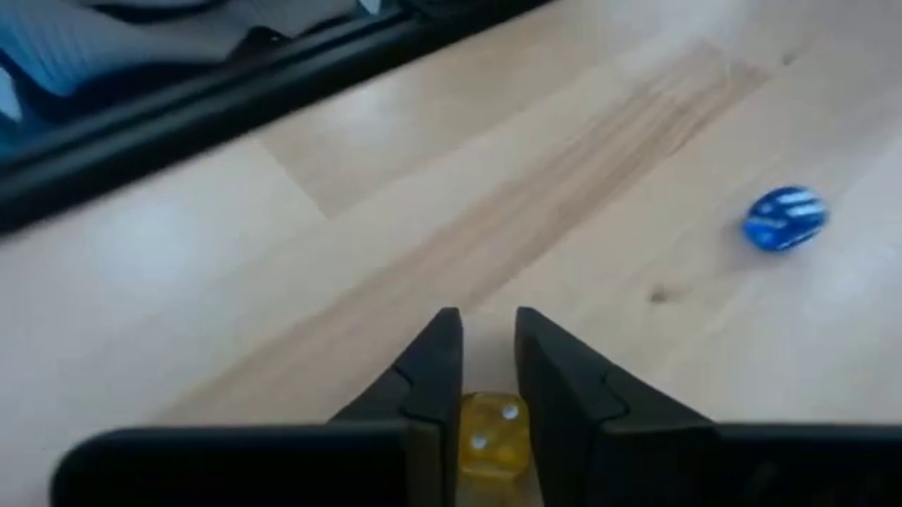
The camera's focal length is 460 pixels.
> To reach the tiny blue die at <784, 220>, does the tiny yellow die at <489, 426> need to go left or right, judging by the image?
right
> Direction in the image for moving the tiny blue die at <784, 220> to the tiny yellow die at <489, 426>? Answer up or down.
down
